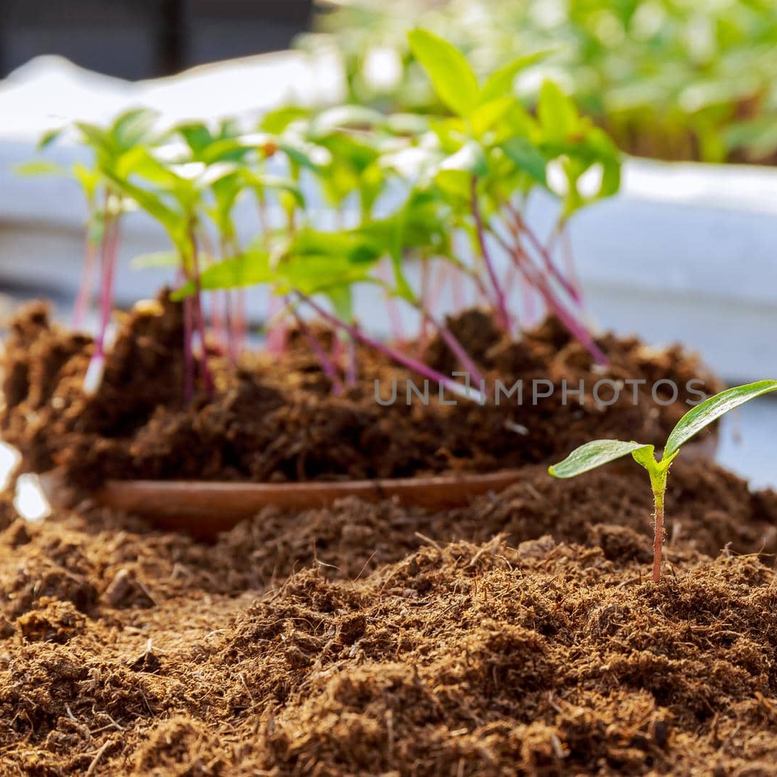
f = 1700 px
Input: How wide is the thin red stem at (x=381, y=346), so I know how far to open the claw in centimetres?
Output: 0.2 cm
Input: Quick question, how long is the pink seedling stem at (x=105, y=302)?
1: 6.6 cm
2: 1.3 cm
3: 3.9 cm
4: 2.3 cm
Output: 3: 3.9 cm
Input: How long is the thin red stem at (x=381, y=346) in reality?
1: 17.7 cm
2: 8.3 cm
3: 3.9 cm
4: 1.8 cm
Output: 3: 3.9 cm
